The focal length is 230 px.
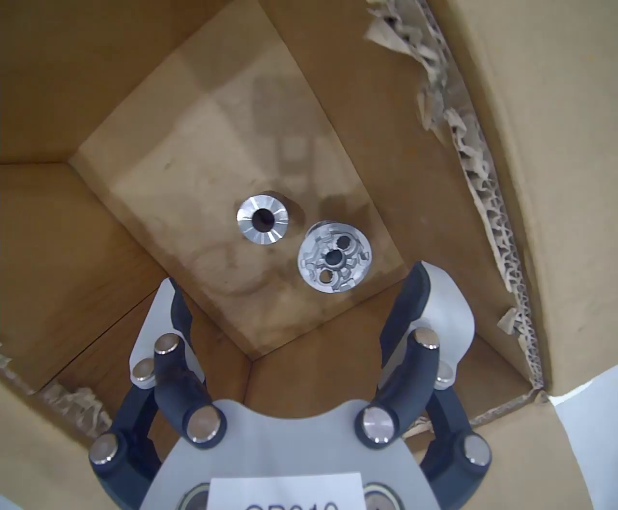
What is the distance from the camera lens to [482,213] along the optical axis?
0.267 ft

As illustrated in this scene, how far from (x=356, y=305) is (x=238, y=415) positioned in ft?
0.731

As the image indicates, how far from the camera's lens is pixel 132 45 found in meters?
0.138

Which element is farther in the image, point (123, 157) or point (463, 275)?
point (123, 157)

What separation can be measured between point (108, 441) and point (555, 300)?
167 millimetres

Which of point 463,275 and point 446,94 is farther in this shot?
point 463,275

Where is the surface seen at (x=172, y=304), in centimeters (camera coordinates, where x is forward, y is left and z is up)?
(10.0, 5.6, -1.9)

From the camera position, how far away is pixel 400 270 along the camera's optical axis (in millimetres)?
254

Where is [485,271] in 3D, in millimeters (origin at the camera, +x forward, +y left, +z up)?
(108, -88, -5)

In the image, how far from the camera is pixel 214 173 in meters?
0.212

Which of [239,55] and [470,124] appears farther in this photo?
[239,55]

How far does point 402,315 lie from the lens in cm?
9.3

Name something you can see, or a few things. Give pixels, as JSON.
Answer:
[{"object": "cone-faced ring", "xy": [263, 219]}]

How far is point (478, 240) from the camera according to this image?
100 mm

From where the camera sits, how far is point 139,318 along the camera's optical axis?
198 millimetres

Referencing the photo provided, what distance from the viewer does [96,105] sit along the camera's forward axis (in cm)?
16.5

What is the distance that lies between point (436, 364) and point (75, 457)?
7.35 inches
